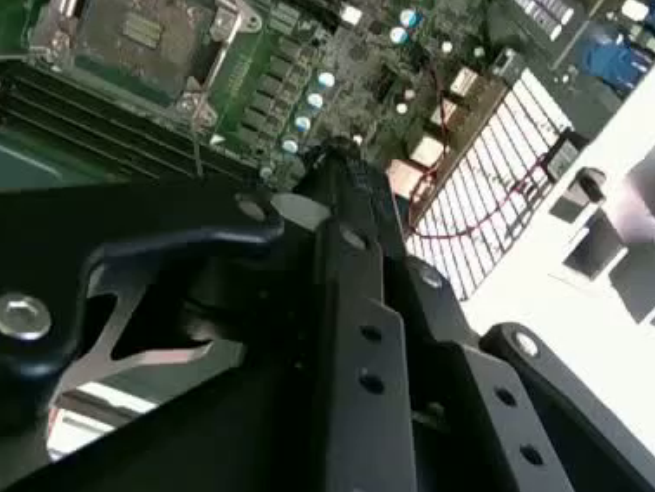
[INFO] the point at 479,411 depth estimate: 3.6 inches
[INFO] the socket near 139,21 z-depth: 13.0 inches
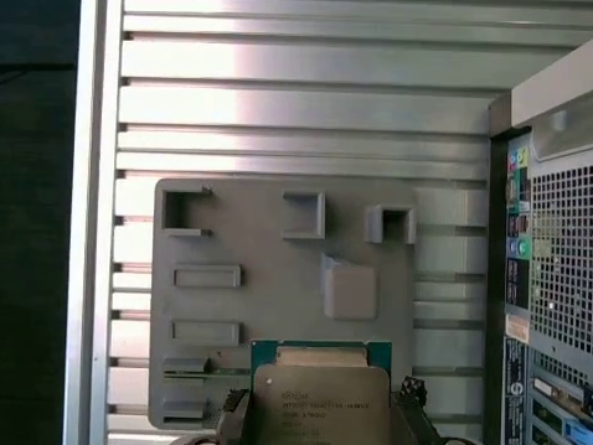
[INFO] the point at 551,229 depth estimate: 13.2 inches
[INFO] the cpu near 312,433 z-depth: 6.1 inches
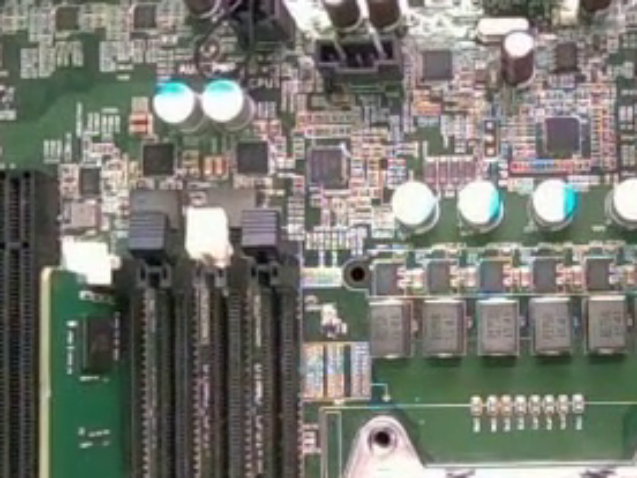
[INFO] the point at 578,396 depth estimate: 6.7 inches
[INFO] the point at 241,185 z-depth: 7.3 inches
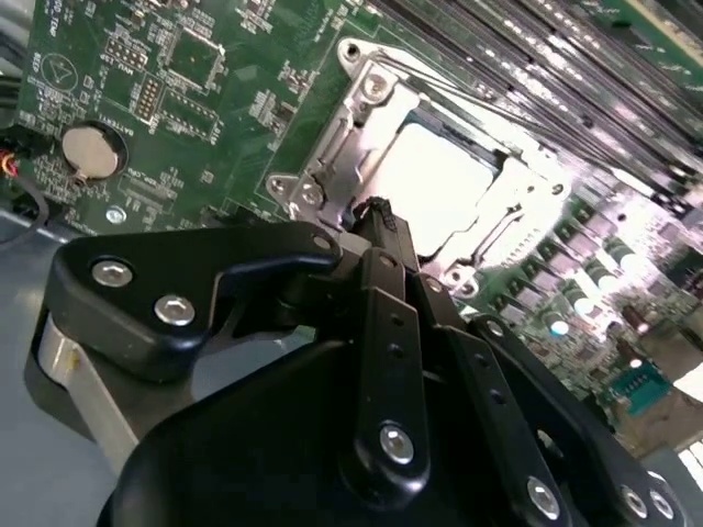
[INFO] the cpu near 434,181 depth estimate: 6.4 inches
[INFO] the point at 562,335 z-depth: 8.2 inches
